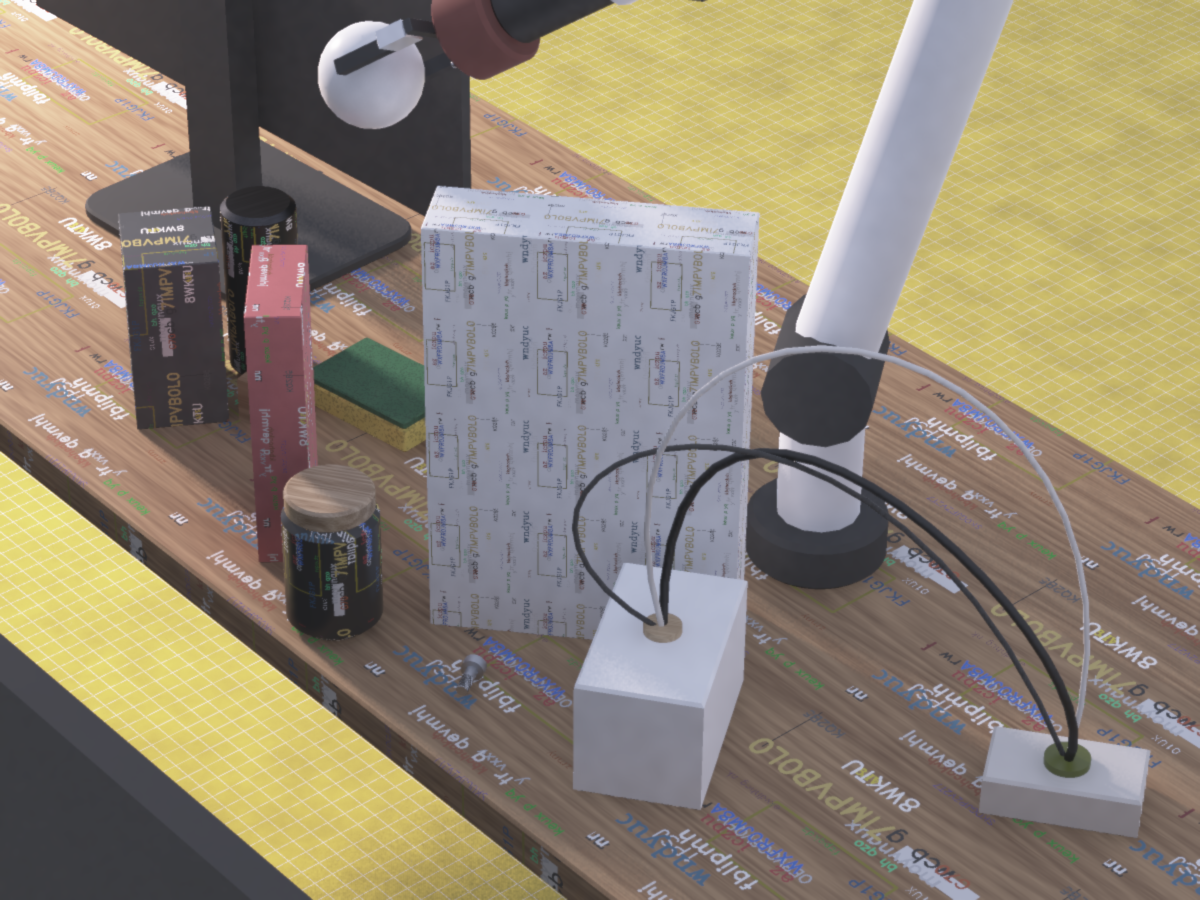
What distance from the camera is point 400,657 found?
2.096m

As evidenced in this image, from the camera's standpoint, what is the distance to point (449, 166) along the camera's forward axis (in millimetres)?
2318

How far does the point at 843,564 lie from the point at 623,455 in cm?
19.9

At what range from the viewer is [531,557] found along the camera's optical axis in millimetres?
2083

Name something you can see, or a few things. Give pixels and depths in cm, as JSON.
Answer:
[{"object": "box", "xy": [278, 382], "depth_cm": 210.0}]

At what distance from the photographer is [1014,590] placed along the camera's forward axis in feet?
7.092

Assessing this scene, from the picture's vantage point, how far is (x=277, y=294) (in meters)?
2.095

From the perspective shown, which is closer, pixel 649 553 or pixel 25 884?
pixel 25 884

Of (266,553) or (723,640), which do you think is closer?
(723,640)

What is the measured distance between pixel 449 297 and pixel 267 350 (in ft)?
0.525

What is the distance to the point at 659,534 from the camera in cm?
205.8

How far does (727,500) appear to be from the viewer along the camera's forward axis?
6.681ft

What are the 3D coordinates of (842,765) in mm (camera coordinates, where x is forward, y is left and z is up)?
(2012, -148, -192)

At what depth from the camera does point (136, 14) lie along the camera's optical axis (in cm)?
253.3

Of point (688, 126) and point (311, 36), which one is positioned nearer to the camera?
point (311, 36)

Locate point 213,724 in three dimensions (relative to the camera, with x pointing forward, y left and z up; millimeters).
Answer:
(3157, 370, -263)

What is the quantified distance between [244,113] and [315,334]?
7.05 inches

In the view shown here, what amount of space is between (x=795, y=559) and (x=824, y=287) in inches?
7.63
